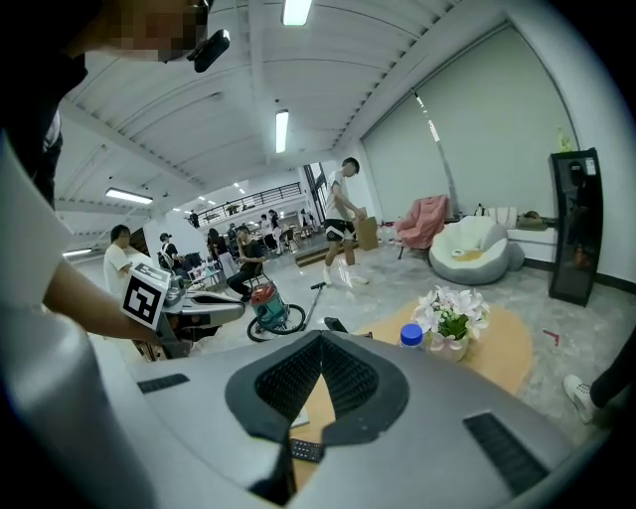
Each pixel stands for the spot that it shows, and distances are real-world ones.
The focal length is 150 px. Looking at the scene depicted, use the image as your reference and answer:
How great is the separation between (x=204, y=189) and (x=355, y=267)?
4108 millimetres

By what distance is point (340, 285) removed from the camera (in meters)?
2.025

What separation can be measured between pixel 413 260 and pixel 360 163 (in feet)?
7.996

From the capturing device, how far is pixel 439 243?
1.477 meters

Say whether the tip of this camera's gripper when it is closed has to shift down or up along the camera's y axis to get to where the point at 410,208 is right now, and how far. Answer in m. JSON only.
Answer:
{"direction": "up", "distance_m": 0.878}

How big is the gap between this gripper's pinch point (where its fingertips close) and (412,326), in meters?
0.231

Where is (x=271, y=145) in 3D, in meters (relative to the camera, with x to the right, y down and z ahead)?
(-1.000, -2.354, 2.653)

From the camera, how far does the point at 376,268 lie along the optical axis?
220.6 cm

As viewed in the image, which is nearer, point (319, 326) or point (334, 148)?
point (319, 326)

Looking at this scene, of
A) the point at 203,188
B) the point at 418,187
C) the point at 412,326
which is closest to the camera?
the point at 412,326

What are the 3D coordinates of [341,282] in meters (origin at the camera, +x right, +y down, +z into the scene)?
(0.311, 0.357, 2.114)

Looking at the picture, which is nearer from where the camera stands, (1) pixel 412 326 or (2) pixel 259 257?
(1) pixel 412 326

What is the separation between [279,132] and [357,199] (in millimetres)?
2372

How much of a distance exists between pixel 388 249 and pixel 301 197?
10.306ft

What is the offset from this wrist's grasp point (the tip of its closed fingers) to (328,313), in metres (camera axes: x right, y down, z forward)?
(0.098, 0.520, 1.384)

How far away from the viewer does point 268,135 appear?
7.503 feet

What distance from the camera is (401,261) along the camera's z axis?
6.986 feet

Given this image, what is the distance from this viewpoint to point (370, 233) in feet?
10.315

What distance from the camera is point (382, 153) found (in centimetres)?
255.7

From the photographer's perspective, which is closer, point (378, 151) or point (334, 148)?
point (378, 151)

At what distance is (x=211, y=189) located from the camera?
3.196 m

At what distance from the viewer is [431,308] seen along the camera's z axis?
12.02 inches

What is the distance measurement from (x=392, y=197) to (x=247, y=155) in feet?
10.588

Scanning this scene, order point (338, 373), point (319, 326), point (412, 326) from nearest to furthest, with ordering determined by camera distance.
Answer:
point (338, 373), point (412, 326), point (319, 326)

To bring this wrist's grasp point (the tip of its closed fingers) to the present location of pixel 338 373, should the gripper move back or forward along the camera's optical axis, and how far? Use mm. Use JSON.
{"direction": "back", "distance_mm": 23}

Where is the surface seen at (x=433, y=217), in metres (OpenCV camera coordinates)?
(1.505, -0.536, 1.672)

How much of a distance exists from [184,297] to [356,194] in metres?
3.978
